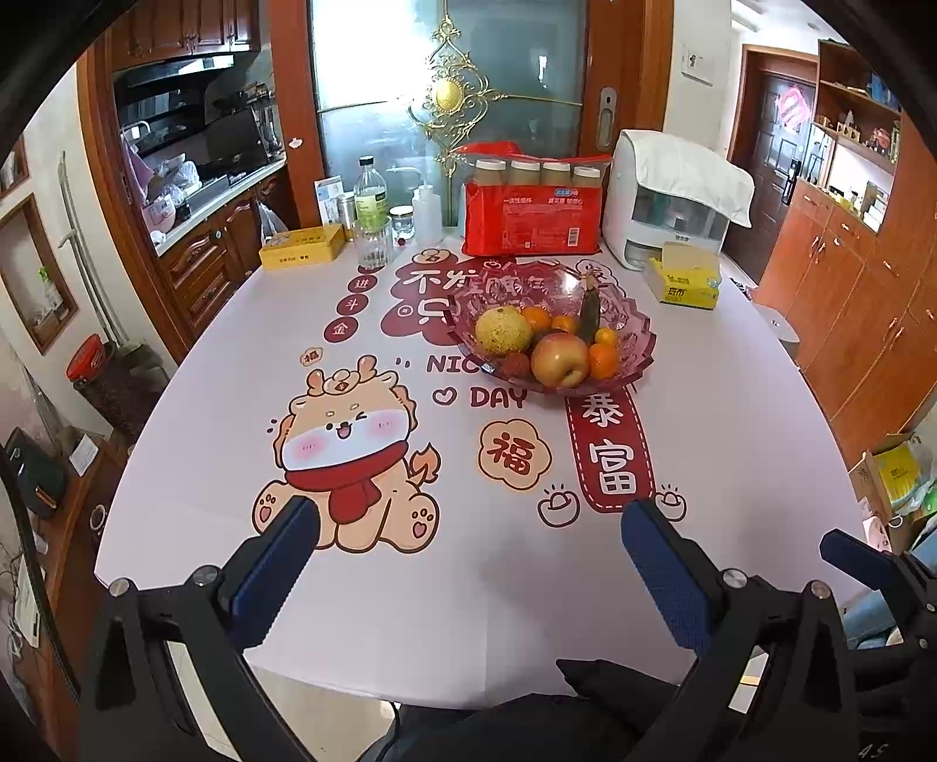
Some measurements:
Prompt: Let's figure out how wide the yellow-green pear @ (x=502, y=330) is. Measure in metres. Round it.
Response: Approximately 0.07 m.

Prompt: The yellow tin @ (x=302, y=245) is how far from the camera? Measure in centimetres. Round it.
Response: Approximately 67 cm.

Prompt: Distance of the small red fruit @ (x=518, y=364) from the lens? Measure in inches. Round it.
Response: Approximately 16 in.

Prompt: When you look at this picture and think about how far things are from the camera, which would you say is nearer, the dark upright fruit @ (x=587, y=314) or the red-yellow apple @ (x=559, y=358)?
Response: The red-yellow apple.

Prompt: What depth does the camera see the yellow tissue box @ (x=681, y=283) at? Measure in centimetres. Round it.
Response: Approximately 56 cm.

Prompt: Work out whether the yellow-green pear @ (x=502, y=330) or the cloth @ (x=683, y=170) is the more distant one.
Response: The cloth.

